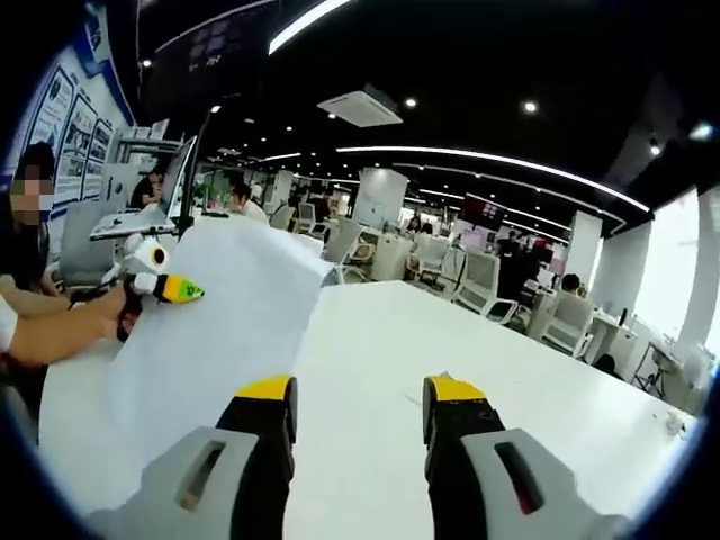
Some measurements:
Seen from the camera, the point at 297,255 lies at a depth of 23.2 centimeters.
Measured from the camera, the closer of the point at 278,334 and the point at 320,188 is the point at 278,334.
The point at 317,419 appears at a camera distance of 26.1 centimeters.
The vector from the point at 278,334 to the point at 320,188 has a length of 490.9 centimeters.
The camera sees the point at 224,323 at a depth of 20.8 centimeters.
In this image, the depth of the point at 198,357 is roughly 18.8 centimeters.
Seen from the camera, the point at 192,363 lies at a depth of 18.4 centimeters.
